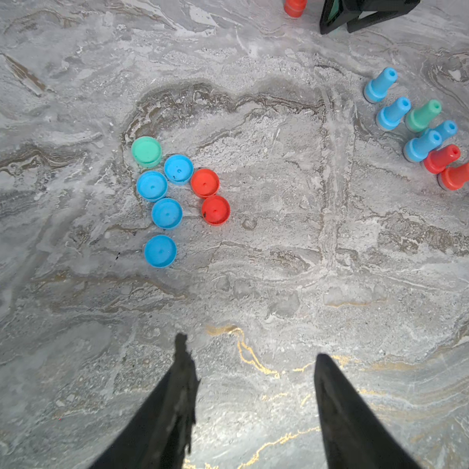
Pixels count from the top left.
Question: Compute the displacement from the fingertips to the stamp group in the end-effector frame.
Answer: Shift 19.5 cm to the right, 5.2 cm up and 26.2 cm forward.

